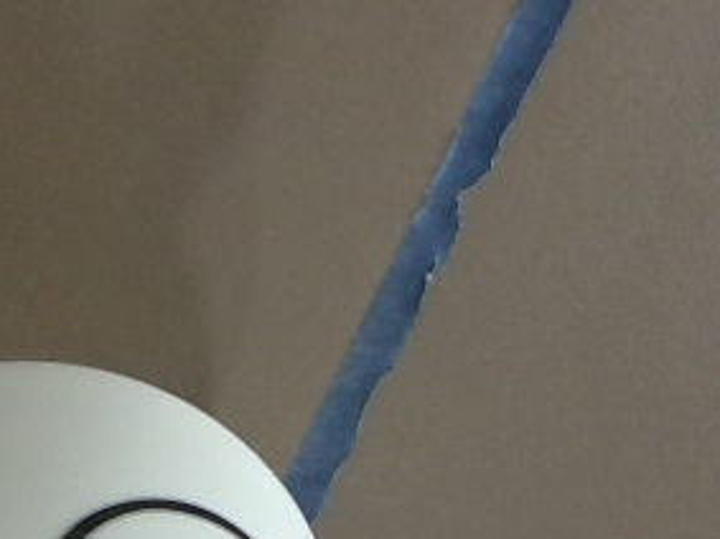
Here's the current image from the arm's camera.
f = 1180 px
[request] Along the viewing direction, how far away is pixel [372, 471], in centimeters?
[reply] 22.5 centimeters
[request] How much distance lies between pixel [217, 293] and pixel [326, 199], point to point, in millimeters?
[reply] 26 millimeters
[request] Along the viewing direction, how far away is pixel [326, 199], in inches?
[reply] 8.2 inches
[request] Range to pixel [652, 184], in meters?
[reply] 0.222 meters
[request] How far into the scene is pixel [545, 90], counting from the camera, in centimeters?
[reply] 21.3 centimeters
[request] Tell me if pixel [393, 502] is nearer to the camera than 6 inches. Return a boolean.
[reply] false
